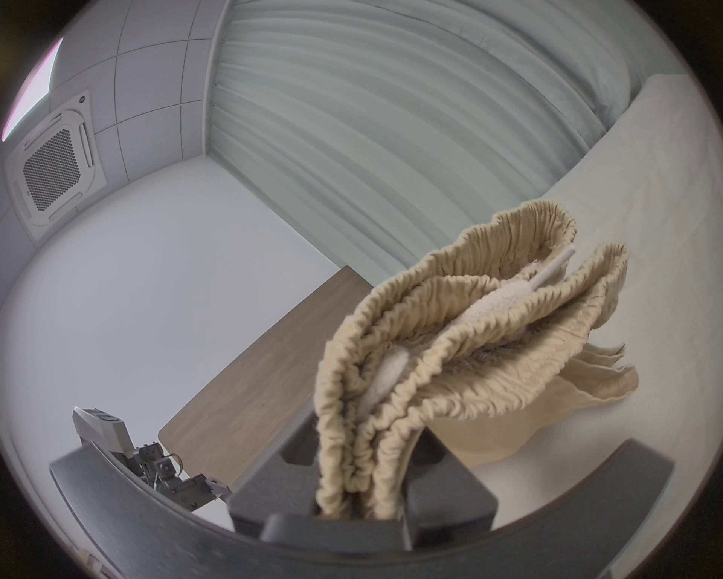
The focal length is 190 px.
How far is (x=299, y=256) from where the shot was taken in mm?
1357

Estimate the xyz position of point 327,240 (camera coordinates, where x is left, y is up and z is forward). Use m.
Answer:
(0.233, 0.347, 1.329)

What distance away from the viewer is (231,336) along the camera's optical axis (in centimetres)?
91.4

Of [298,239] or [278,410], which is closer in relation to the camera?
[278,410]

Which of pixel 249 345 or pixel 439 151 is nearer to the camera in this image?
pixel 439 151

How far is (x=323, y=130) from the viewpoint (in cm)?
87.8

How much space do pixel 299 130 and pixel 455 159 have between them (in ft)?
2.993

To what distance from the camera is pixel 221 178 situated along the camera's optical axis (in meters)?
1.440

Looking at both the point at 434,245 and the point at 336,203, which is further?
the point at 336,203

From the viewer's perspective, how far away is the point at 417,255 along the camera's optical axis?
3.483 ft

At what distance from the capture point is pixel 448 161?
701 mm

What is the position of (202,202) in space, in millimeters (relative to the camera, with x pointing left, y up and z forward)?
(1280, 707, 1234)

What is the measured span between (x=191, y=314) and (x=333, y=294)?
85.4 cm

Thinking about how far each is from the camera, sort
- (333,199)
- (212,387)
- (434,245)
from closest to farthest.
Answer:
(212,387) → (434,245) → (333,199)

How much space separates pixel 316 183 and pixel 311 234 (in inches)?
14.69

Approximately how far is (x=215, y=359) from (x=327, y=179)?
46.39 inches

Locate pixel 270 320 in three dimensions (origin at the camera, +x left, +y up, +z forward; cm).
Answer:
(51.0, -17.5, 104.8)

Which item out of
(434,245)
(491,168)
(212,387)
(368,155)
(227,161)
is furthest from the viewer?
(227,161)

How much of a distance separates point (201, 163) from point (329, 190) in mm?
1645

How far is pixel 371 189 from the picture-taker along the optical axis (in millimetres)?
999

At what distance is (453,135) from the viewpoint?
633 mm

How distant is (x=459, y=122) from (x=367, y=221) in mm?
702

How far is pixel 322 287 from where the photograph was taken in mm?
1234
